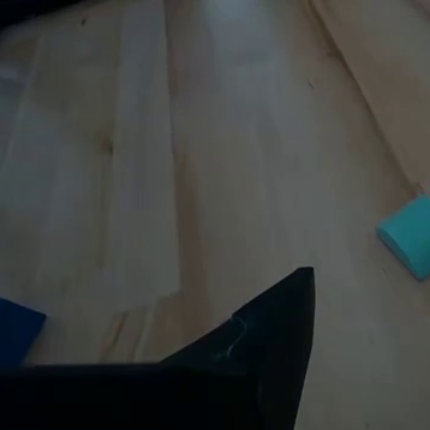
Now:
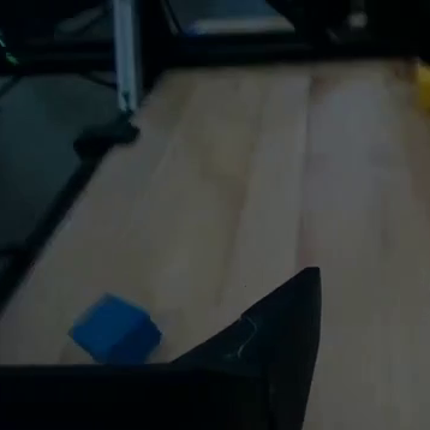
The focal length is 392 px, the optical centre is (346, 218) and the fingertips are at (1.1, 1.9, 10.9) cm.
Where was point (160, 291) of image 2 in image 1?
[38, 273]
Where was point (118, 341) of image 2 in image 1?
out of view
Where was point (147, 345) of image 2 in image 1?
[31, 333]
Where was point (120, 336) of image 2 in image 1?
out of view
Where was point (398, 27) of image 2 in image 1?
out of view
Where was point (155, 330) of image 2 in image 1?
[35, 314]
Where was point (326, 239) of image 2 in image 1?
[215, 171]
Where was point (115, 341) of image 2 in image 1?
out of view
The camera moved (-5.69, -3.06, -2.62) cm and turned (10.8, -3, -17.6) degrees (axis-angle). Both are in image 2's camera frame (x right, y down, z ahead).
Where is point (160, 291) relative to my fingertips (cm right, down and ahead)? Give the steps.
Same point in image 1: (38, 273)
Lens distortion: small
Without the rotation = (38, 273) rotated by (-10.8, 3, 17.6) degrees = (50, 253)
Shift in x = 50 − 160 = -110 px
Pixels from centre = 50 − 346 = -296 px
Depth = (focal length × move right − pixels from centre × move ahead) ÷ shift = (392 × (-5.69) − (-296) × (-2.62)) ÷ (-110) = (-2230.48 − 775.52) ÷ (-110) = -3006 ÷ (-110) = 27.3 cm
Right of the camera ≈ -13.2 cm
Down from the camera ≈ 5.1 cm
Offset = (right, down, depth) − fingertips = (-13.2, 5.1, 27.3) − (1.1, 1.9, 10.9) = (-14.3, 3.2, 16.4) cm
Between the fingers? no
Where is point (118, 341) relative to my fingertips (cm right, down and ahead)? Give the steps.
Same point in image 1: out of view, so can't triangulate
Depth by eye ≈ 21.3 cm
Right of the camera ≈ -12.6 cm
Down from the camera ≈ 6.7 cm
Offset = (right, down, depth) − fingertips = (-12.6, 6.7, 21.3) − (1.1, 1.9, 10.9) = (-13.7, 4.8, 10.4) cm
Between the fingers? no
